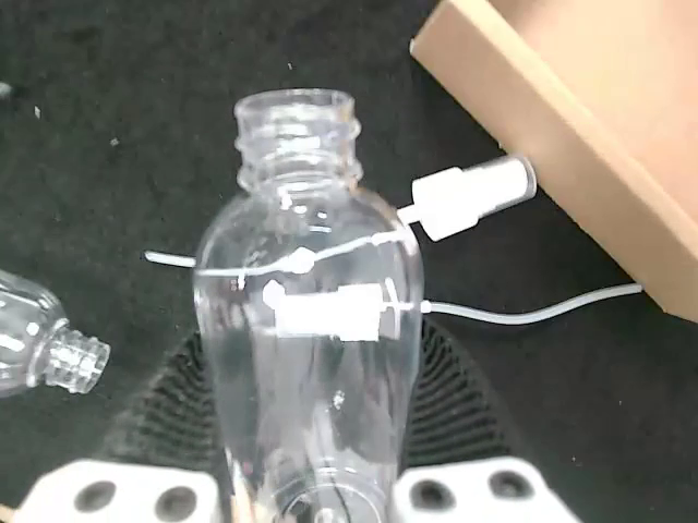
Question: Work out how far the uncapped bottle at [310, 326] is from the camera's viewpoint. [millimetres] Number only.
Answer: 96

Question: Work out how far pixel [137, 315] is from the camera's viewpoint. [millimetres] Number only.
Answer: 193

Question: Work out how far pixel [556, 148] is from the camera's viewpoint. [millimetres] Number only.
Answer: 162

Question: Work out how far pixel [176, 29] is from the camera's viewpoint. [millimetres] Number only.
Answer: 183

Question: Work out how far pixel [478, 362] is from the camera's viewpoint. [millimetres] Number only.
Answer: 206

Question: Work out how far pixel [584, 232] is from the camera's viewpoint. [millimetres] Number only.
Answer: 202

